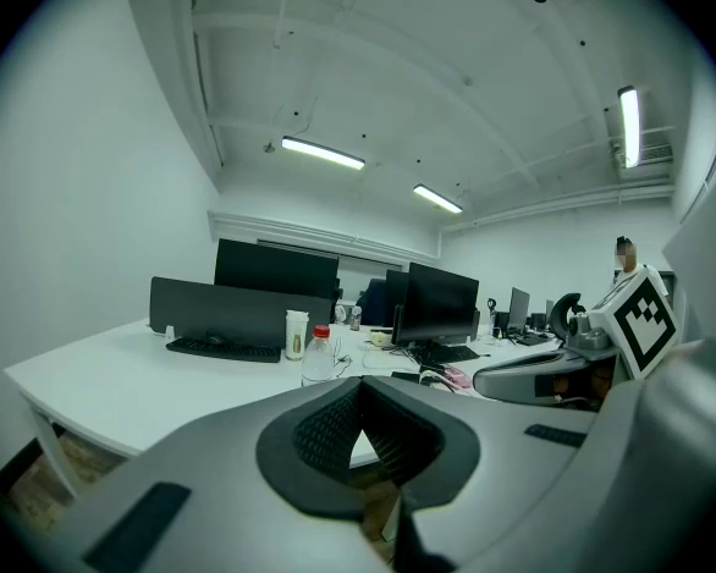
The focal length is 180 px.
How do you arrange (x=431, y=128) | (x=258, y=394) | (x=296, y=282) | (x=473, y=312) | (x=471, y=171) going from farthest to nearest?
(x=471, y=171)
(x=431, y=128)
(x=473, y=312)
(x=296, y=282)
(x=258, y=394)

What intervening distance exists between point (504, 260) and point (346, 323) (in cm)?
340.8

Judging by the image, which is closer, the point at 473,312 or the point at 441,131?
the point at 473,312

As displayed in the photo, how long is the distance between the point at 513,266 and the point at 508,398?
396.2cm

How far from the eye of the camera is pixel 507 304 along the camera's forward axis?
2.88 m

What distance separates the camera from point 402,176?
316.9cm

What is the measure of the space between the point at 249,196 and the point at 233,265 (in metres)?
2.86

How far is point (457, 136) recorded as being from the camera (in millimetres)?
2052

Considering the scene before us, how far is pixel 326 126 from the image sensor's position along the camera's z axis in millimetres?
2186

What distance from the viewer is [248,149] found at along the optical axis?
2.47 meters

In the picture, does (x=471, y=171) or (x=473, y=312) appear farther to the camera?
(x=471, y=171)

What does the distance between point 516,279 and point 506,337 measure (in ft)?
7.22

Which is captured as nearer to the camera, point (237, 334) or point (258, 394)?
point (258, 394)

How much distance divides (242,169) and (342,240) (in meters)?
2.32

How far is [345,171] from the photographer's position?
10.317 feet

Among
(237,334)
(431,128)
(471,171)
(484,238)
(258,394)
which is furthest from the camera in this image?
(484,238)

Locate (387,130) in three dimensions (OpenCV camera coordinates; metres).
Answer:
(0.437, -2.271, 2.190)

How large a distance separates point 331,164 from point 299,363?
134.14 inches

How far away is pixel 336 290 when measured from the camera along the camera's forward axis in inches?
124.84

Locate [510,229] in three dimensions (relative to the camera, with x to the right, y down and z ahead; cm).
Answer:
(302.1, -114.5, 298.2)

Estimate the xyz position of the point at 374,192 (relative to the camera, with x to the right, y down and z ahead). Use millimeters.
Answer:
(355, -2022, 3701)

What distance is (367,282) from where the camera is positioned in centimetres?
400.2

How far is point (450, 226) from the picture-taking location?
4.12 meters
